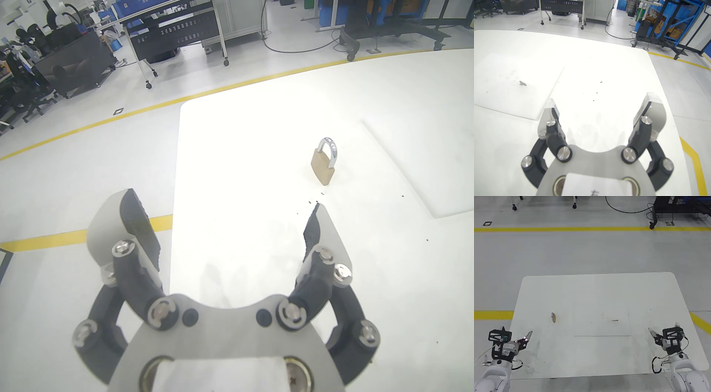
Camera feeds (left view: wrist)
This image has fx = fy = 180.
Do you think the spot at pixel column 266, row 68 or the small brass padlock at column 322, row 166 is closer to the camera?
That would be the small brass padlock at column 322, row 166.
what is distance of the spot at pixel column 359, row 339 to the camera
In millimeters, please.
The camera is 61 mm from the spot at pixel column 359, row 339.
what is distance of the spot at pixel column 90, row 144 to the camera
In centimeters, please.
The spot at pixel column 90, row 144 sits about 187.4 cm away.
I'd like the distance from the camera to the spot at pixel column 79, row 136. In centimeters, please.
Somewhere near 202.8 cm.
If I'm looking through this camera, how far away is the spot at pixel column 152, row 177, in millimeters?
I'd say 1348 mm.
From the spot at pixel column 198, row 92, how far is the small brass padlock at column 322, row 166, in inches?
They're about 84.1 in apart.
